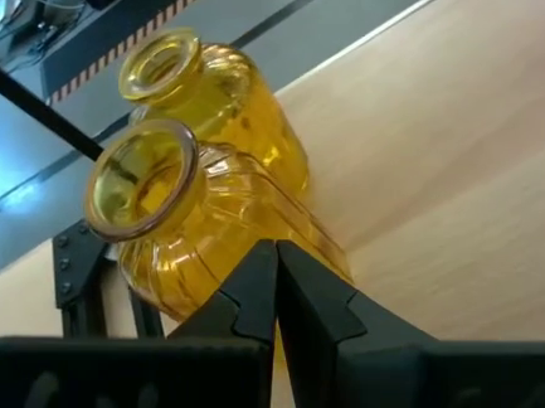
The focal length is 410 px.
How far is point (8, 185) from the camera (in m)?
1.956
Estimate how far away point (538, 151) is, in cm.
17.2
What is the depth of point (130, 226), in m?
0.116
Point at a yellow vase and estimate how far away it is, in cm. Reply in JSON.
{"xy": [193, 83], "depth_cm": 15.3}
